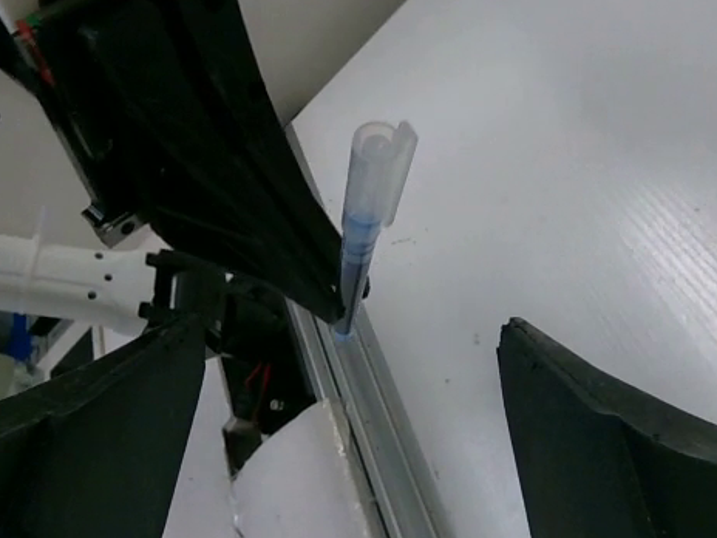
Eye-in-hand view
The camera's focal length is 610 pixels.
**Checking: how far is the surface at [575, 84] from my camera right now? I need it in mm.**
486

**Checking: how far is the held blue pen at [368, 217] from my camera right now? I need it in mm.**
157

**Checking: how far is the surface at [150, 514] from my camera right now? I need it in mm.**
118

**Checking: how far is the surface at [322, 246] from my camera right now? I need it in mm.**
215

